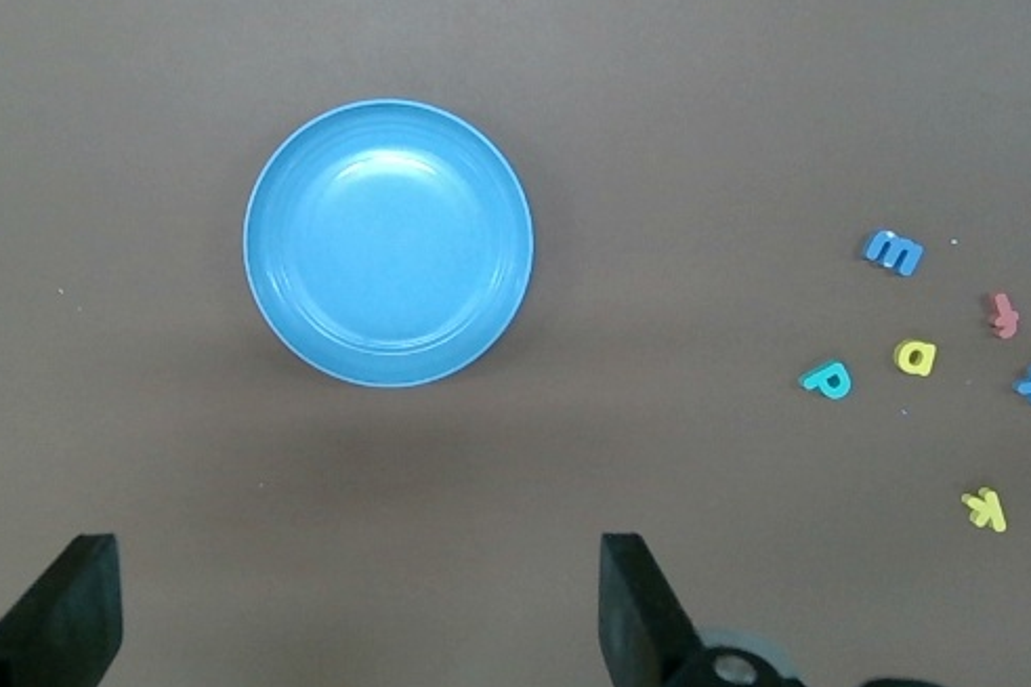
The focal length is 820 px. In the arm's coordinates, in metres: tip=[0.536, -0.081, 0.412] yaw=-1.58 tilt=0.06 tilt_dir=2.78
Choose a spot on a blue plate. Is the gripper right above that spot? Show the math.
Blue plate: pixel (387, 225)
Going straight down, the gripper lands at: (412, 247)
Offset right in the picture ≈ -0.017 m
Offset up in the picture ≈ 0.016 m
Picture right, in the arm's axes = (cos(yaw), sin(yaw)) = (cos(-1.58), sin(-1.58)) = (-0.009, -1.000)
Picture up, in the arm's axes = (-sin(yaw), cos(yaw)) = (1.000, -0.009)
Move = offset right · picture right + offset up · picture up = -0.017 · (-0.009, -1.000) + 0.016 · (1.000, -0.009) = (0.016, 0.017) m
New position = tip + move = (0.536, -0.081) + (0.016, 0.017) = (0.552, -0.064) m
Distance to move = √(0.016² + 0.017²) = 0.023 m
Lined up (within 0.02 m)? 0.023 ≥ 0.02, so no
